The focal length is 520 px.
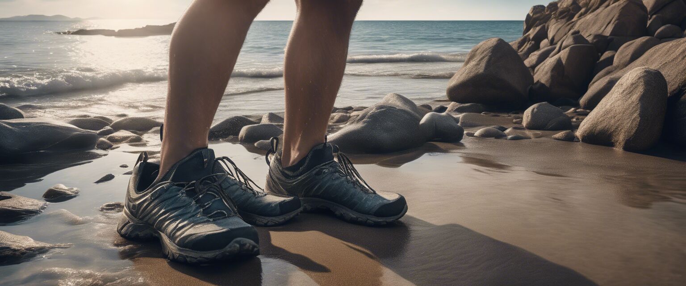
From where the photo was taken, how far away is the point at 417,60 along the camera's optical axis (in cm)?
1748

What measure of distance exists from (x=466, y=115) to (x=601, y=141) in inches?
68.4

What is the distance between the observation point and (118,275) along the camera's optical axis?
55.1 inches

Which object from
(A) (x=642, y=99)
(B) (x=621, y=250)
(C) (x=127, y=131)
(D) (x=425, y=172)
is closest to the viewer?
(B) (x=621, y=250)

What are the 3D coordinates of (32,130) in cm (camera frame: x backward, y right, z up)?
(-353, -212, 9)

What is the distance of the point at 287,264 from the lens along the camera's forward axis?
4.82ft

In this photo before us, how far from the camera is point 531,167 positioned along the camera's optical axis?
2.82 meters

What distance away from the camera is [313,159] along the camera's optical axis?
6.57 feet

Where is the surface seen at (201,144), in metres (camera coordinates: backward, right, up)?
(-1.70, -0.46, -0.01)

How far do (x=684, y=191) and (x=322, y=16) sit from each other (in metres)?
1.75

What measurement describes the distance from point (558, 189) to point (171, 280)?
1.68 metres

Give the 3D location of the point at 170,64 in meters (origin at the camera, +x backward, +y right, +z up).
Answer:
(-1.70, -0.56, 0.26)

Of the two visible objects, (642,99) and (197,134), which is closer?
(197,134)

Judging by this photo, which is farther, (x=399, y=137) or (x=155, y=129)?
(x=155, y=129)

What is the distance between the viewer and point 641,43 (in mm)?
6844

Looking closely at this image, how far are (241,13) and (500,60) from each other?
4909 mm

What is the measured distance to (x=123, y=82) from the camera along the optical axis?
367 inches

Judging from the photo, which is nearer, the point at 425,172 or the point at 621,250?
the point at 621,250

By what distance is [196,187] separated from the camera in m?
1.64

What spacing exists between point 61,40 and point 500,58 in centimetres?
2331

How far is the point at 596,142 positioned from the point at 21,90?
772 centimetres

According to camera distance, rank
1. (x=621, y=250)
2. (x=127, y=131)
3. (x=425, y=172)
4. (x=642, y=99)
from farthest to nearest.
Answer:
(x=127, y=131), (x=642, y=99), (x=425, y=172), (x=621, y=250)

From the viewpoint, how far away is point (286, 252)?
1566 millimetres
